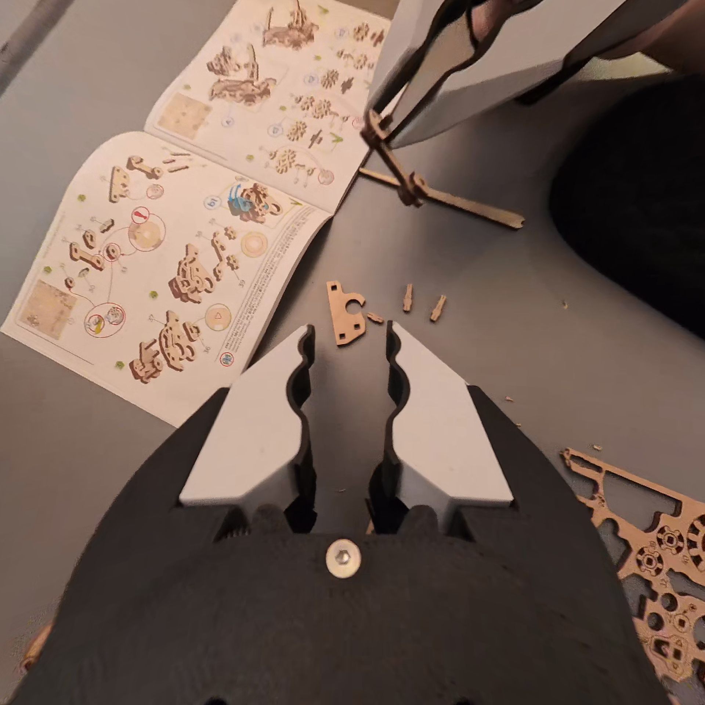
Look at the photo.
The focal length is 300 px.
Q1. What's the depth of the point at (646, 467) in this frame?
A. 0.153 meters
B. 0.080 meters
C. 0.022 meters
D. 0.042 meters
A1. A. 0.153 meters

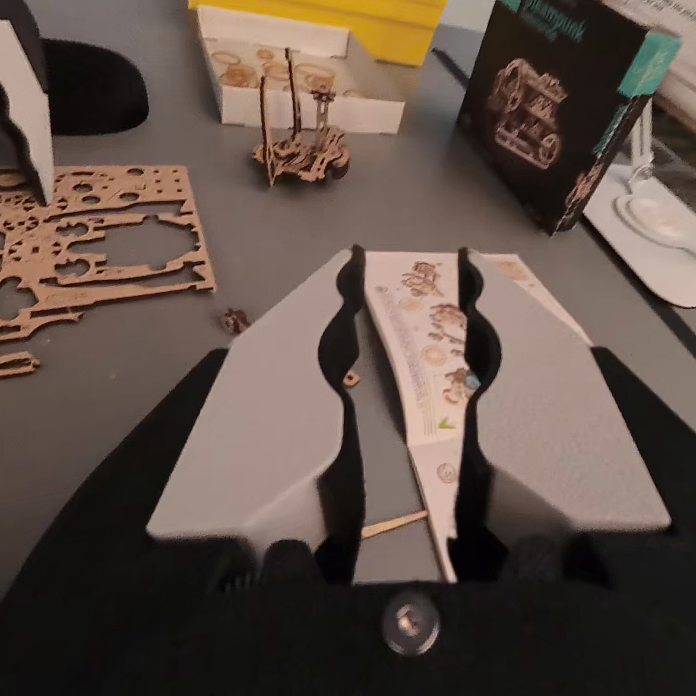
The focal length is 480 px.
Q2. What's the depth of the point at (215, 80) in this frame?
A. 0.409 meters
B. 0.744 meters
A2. A. 0.409 meters

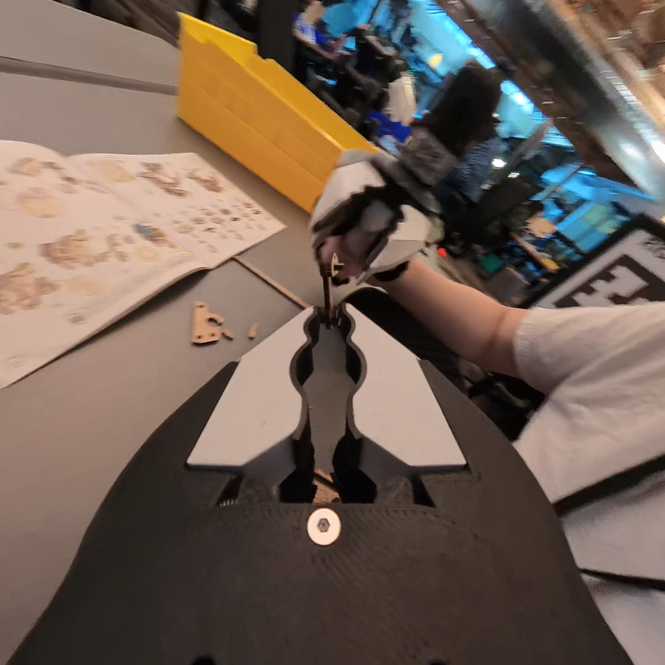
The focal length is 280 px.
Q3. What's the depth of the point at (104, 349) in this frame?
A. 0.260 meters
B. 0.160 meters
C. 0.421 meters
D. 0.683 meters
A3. B. 0.160 meters

